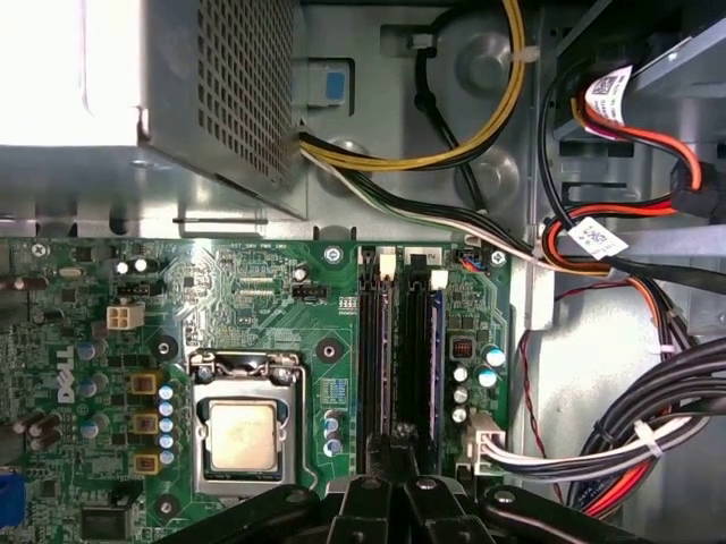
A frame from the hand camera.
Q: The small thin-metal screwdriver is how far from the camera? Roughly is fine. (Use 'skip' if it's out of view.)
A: skip
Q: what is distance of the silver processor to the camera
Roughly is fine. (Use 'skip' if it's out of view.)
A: 8 inches
